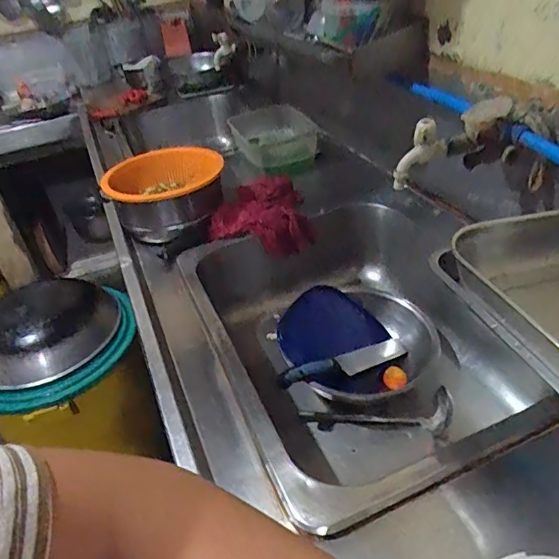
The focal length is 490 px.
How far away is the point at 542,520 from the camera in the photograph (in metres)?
0.510

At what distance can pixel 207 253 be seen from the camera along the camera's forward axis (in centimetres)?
97.2

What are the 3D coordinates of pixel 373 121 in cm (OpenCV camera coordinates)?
(24.8, -41.6, 128.6)

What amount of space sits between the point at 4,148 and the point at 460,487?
5.701 ft

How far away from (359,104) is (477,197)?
453 millimetres

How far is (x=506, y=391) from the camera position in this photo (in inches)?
32.32

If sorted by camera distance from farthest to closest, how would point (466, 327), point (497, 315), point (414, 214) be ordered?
1. point (414, 214)
2. point (466, 327)
3. point (497, 315)

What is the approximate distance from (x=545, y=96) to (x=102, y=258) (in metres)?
1.889

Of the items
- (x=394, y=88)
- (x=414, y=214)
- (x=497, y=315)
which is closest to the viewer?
(x=497, y=315)

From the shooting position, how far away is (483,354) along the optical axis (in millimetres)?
862

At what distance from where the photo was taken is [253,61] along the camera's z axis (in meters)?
1.694

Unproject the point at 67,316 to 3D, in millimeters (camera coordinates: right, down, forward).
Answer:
(-493, 86, 1135)

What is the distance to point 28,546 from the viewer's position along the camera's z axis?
183 mm

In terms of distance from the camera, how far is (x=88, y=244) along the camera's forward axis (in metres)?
2.168

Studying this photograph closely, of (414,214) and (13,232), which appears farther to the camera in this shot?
(13,232)

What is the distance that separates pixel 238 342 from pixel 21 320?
1.626 ft

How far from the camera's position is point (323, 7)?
3.541 feet

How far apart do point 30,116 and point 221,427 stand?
1.360m

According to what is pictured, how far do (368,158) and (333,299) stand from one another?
0.535 metres

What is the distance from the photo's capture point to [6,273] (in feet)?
6.335

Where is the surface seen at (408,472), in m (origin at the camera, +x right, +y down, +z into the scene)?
(0.145, 0.217, 0.546)

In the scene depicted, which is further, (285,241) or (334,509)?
(285,241)

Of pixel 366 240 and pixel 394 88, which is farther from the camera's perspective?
pixel 394 88
